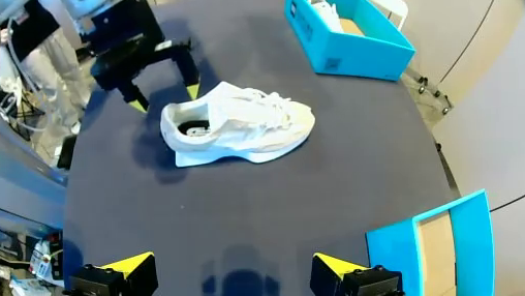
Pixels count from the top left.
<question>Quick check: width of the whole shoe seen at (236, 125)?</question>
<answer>12.8 cm</answer>
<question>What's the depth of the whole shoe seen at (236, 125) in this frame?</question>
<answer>32.7 cm</answer>
